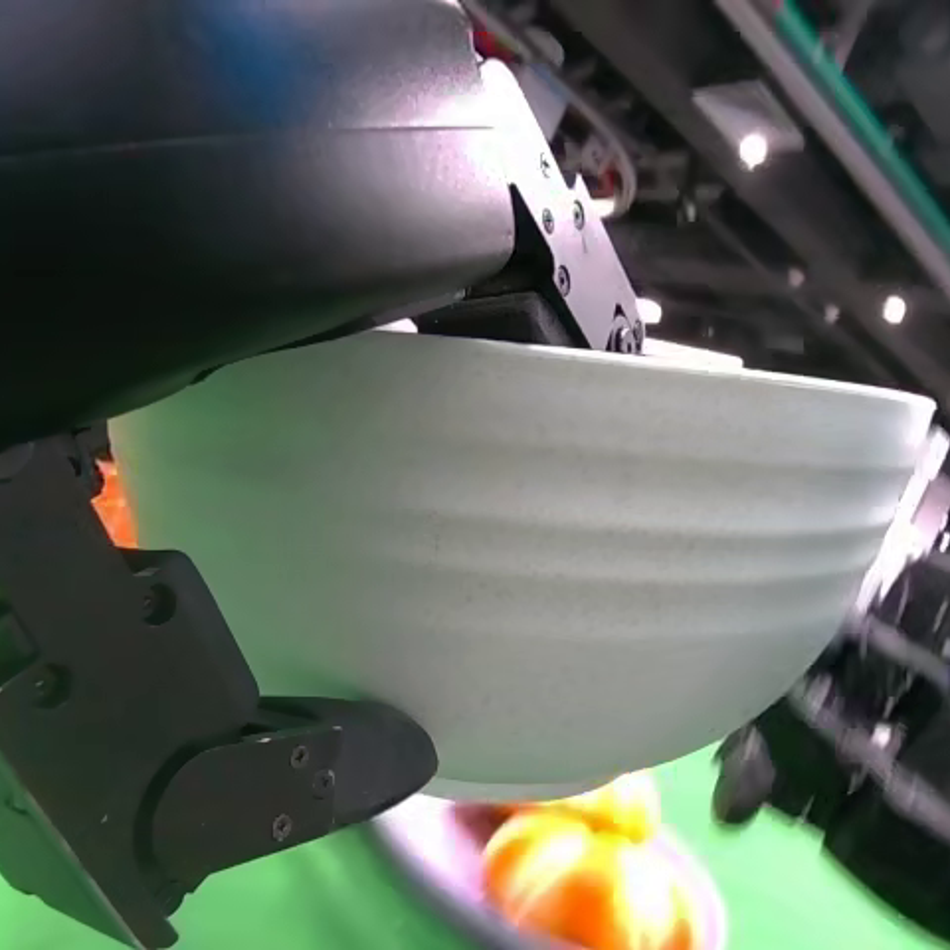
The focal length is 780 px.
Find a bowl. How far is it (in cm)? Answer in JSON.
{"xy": [572, 555], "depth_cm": 9.3}
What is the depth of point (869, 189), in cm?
385.2
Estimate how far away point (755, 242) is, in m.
5.090
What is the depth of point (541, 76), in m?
4.442
